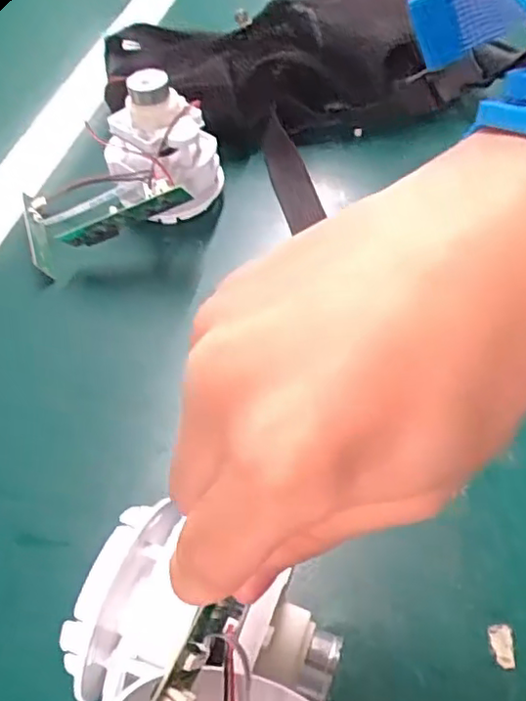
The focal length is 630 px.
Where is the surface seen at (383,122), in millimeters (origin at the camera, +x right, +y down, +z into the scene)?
(89, -168, 459)

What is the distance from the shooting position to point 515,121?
0.471 ft

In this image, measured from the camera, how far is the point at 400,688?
0.23 metres

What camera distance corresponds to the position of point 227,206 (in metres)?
0.41

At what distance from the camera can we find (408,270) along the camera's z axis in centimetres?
12.6

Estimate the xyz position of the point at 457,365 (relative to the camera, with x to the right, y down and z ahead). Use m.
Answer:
(0.038, 0.003, 0.122)

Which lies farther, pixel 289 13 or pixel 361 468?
pixel 289 13

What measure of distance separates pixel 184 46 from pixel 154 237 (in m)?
0.15

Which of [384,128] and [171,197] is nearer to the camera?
[171,197]

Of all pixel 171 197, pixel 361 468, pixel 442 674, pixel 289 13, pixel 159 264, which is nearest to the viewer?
pixel 361 468

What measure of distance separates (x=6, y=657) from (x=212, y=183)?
278mm

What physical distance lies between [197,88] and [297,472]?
0.38 metres

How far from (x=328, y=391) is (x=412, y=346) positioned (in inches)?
0.73

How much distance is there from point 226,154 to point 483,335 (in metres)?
0.35

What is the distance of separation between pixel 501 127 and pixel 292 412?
0.283 ft

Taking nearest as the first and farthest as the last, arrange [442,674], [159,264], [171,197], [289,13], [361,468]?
1. [361,468]
2. [442,674]
3. [171,197]
4. [159,264]
5. [289,13]

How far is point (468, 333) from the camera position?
4.79 inches

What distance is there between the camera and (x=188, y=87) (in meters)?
0.44

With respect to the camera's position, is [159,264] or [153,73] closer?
[153,73]

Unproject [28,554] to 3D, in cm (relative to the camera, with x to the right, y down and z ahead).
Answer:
(-10.1, 8.8, 27.3)

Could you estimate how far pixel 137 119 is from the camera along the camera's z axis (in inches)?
14.18

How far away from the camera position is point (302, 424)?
0.12 m

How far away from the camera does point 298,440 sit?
0.380ft
